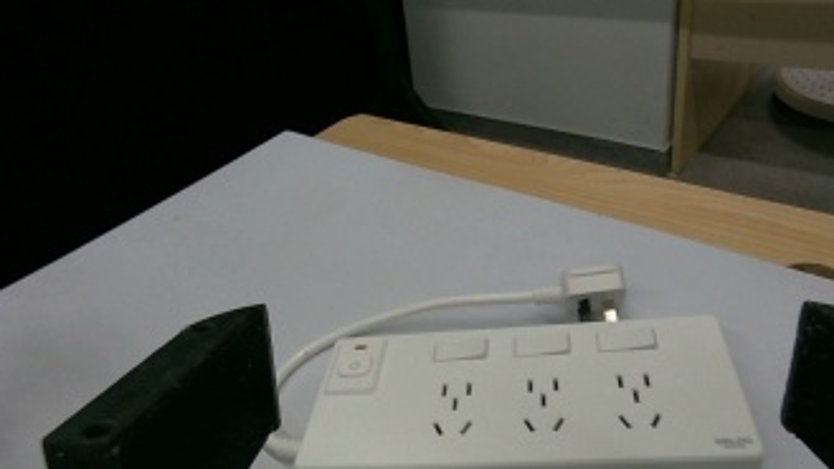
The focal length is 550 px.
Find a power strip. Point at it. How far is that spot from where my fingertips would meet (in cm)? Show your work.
Where the fingertips would meet: pixel (524, 318), depth ≈ 11.2 cm
Power strip: pixel (591, 406), depth ≈ 26.2 cm
Ahead = object depth - fingertip depth = 26.2 - 11.2 = 15.0 cm
Right of the fingertips ≈ 4.4 cm
Down from the fingertips ≈ 5.1 cm
Total distance = sqrt(ahead^2 + right^2 + down^2) = sqrt(15.0^2 + 4.4^2 + 5.1^2) = 16.4 cm
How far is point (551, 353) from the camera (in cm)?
28.9
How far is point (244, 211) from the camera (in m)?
0.512
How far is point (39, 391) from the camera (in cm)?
37.0
